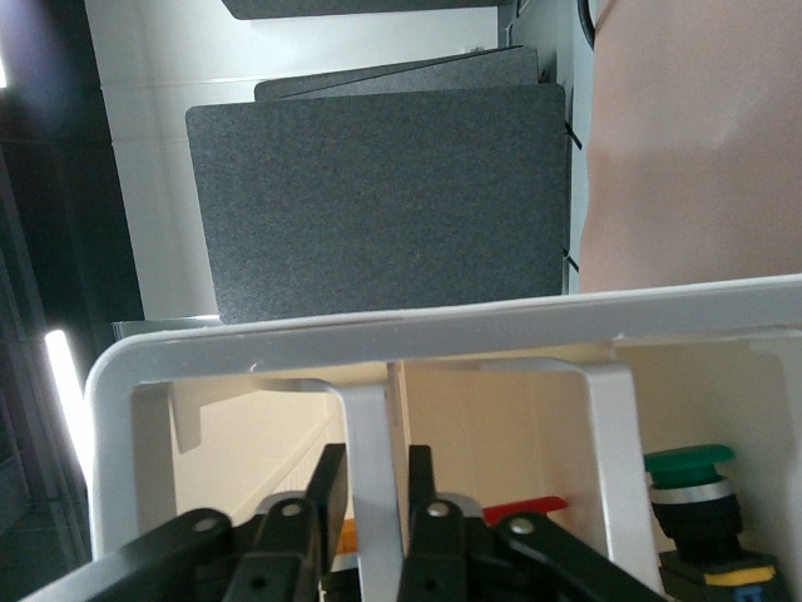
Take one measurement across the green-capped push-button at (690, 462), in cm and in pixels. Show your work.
Real size ≈ 1.4 cm
Edge pixels: (688, 446), (693, 485)
Size in pixels = √((693 − 688)² + (485 − 446)²) = 39 px
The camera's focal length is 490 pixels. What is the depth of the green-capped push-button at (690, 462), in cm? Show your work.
Depth = focal length × real size / size in pixels = 490 × 1.4 / 39 = 17.6 cm
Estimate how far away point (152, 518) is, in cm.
12.7
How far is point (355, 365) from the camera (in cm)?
12.8
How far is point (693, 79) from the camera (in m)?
0.336
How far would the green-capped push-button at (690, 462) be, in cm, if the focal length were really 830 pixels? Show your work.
Depth = focal length × real size / size in pixels = 830 × 1.4 / 39 = 29.8 cm
